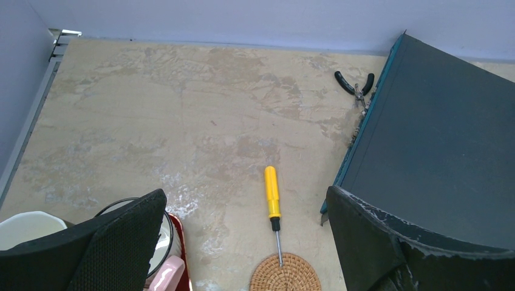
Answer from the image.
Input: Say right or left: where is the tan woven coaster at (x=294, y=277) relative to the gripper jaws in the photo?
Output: right
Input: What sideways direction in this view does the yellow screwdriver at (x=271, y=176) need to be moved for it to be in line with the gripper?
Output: left
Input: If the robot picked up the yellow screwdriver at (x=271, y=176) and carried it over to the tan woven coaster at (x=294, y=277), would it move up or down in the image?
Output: down
